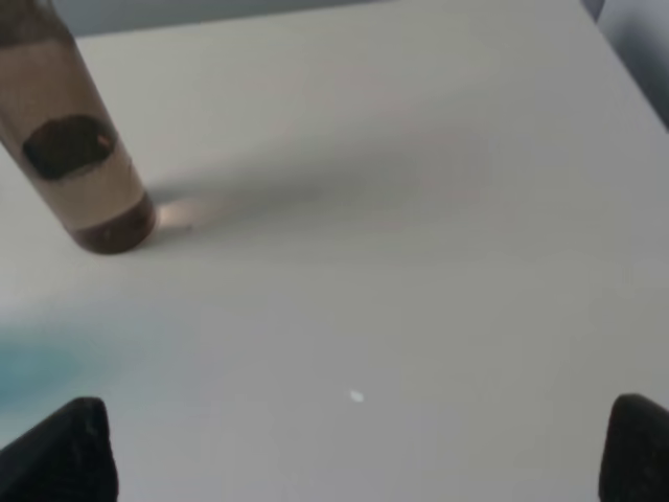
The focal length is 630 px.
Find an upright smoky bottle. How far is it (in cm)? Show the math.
Location: (78, 157)
Edge pixels: (8, 151), (103, 106)
Size in pixels = √((103 - 8)² + (151 - 106)²) = 105 px
Actual size ≈ 5.5 cm
Distance = focal length × actual size / size in pixels = 630 × 5.5 / 105 = 33.0 cm
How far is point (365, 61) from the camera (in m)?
0.529
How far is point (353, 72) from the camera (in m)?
0.522
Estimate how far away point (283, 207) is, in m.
0.445
